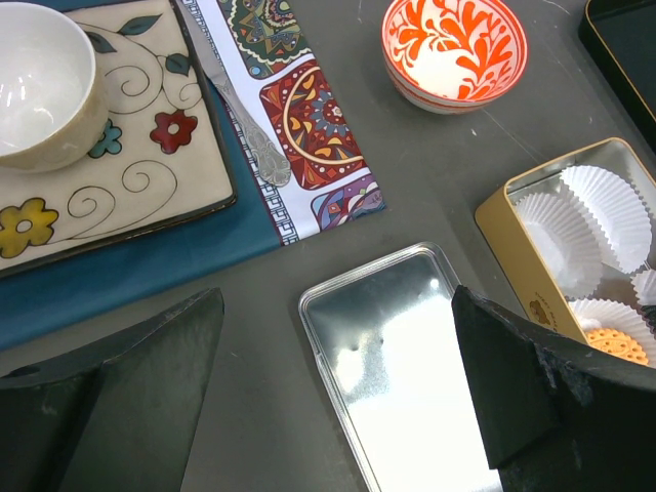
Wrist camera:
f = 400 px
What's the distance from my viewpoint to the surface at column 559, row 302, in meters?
Depth: 0.263 meters.
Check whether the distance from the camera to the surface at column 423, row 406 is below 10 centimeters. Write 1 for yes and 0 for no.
0
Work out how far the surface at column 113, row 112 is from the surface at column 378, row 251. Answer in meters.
About 0.241 meters, straight-line.
